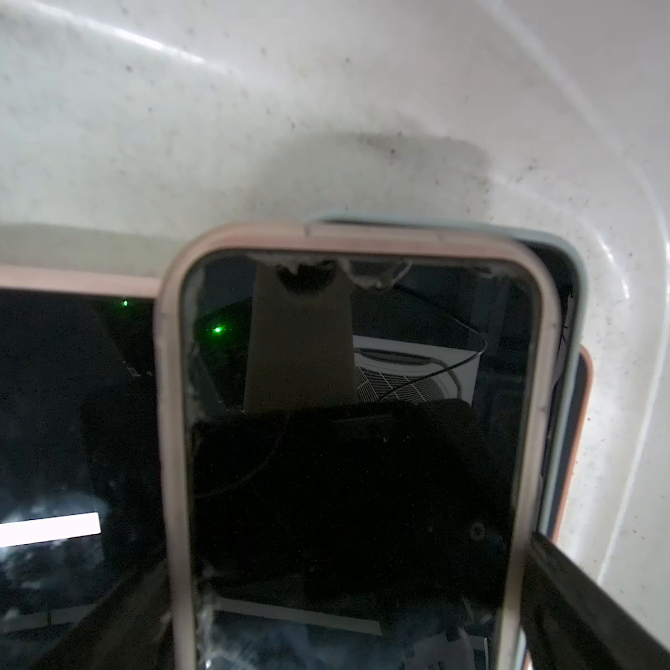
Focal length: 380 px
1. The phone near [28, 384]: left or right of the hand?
left
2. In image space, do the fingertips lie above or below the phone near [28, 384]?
below
